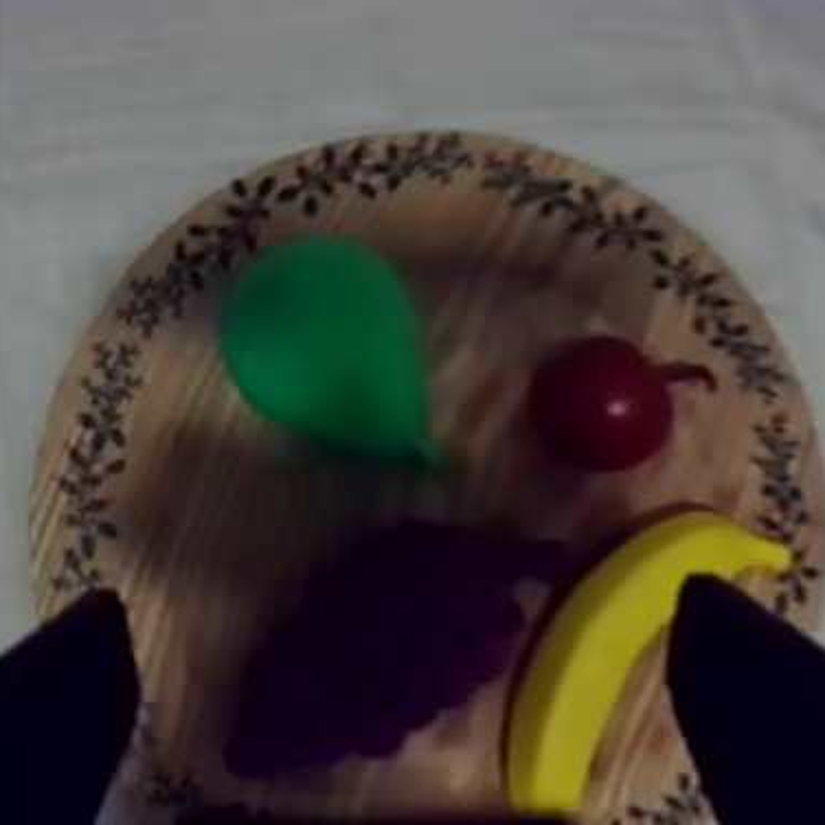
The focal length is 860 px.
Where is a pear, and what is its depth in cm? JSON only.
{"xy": [325, 347], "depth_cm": 25.4}
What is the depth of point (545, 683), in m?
0.279
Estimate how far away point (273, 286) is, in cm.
25.6
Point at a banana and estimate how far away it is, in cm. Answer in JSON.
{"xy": [611, 659], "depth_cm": 27.7}
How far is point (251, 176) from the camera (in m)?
0.303
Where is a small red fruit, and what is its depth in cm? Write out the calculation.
Position in the image: (604, 404)
Opposite edges: (561, 349), (663, 442)
Apparent size = √((663 − 561)² + (442 − 349)²) = 138 px
True size ≈ 4.7 cm
Depth = focal length × true size / apparent size = 860 × 4.7 / 138 = 29.3 cm
